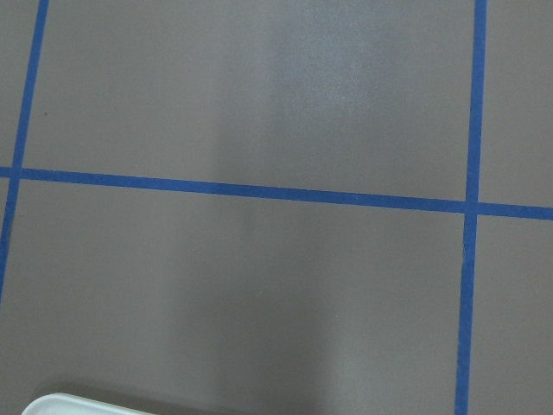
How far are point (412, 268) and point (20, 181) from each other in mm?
356

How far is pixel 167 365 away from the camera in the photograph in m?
0.34

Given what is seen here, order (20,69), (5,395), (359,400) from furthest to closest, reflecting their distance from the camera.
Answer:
(20,69) > (5,395) > (359,400)

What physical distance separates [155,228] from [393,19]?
0.910 feet

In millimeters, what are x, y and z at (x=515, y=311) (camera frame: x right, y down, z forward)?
(190, 84, 316)

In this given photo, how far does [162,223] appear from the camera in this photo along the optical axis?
0.35m

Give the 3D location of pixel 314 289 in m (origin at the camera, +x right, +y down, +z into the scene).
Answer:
(0.032, 0.069, 0.332)

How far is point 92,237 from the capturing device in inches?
13.92

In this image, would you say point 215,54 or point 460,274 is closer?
point 460,274

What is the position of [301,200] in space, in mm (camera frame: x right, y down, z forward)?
(21, -5, 340)

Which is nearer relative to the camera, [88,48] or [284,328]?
[284,328]

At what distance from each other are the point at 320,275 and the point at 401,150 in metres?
0.13

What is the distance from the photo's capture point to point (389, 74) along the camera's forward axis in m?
0.34

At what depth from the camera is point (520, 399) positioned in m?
0.31

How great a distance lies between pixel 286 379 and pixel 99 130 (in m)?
0.27

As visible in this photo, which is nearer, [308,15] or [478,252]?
[478,252]

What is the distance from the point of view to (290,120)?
1.140 ft

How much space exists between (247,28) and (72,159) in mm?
198

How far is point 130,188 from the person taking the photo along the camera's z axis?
0.35 meters

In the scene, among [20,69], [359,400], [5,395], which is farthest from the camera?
[20,69]

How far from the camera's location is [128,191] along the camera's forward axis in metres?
0.35

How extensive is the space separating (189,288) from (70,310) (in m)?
0.11

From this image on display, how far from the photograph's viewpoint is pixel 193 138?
1.160ft
